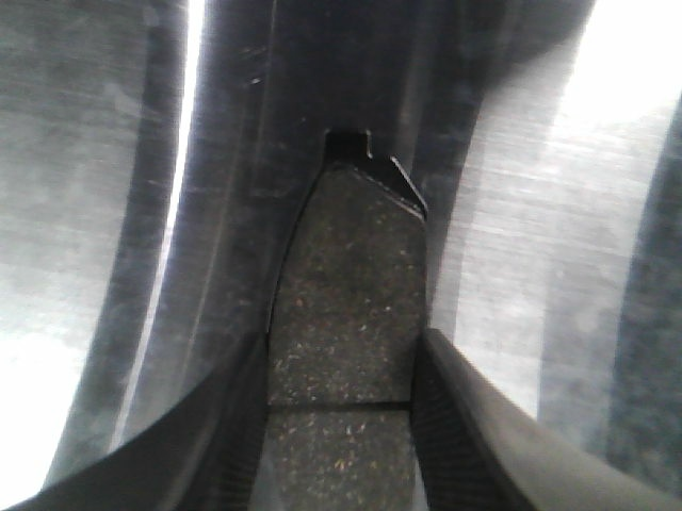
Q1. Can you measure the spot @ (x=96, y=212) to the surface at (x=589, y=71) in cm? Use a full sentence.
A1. The distance from the spot @ (x=96, y=212) to the surface at (x=589, y=71) is 17.0 cm.

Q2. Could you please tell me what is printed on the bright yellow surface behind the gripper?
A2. The surface behind the gripper isn't yellow; it is shiny grey and black, and no printing can be seen on it.

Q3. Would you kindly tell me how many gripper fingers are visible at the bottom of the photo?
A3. Two gripper fingers are visible.

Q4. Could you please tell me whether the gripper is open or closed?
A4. The gripper looks mostly closed, with its two fingertips on either side of a dark, flat piece.

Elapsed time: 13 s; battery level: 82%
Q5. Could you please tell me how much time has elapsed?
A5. The elapsed time is 13 seconds.

